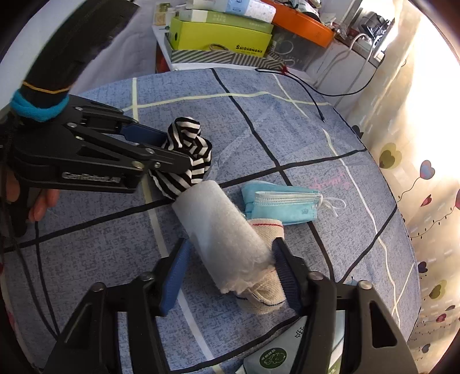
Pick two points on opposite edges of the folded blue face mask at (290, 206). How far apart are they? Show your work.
True size ~ 4.0 cm
Edges: (288, 225), (294, 186)
Size in pixels = sqrt((294 - 288)**2 + (225 - 186)**2) = 39 px
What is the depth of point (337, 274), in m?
0.172
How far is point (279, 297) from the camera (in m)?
0.117
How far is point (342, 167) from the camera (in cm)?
26.6
